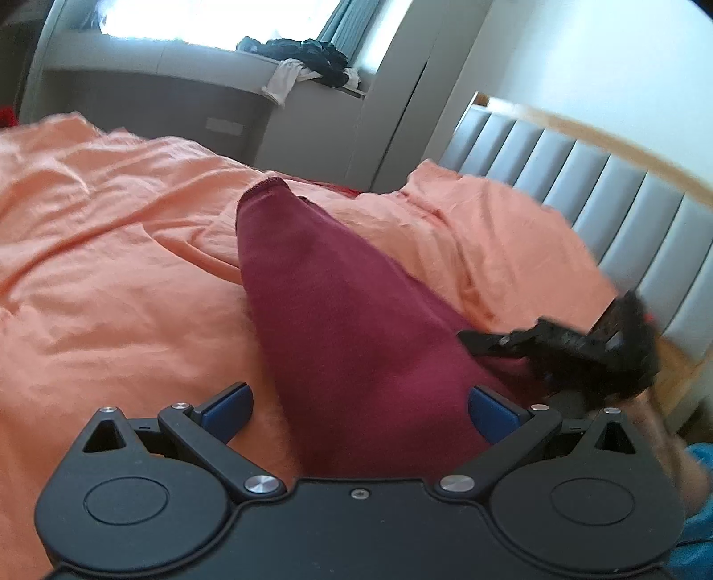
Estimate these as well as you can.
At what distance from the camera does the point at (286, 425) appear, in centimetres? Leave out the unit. 14.4
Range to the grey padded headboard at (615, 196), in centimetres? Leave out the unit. 84.5
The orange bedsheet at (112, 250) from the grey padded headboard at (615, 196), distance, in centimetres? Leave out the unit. 126.7
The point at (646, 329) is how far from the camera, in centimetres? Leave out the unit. 20.2
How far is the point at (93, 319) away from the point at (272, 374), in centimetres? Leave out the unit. 10.5
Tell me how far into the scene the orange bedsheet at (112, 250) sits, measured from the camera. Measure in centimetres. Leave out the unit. 21.7
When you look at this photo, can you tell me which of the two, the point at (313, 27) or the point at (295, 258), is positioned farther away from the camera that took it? point at (313, 27)
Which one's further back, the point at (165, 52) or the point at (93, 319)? point at (165, 52)
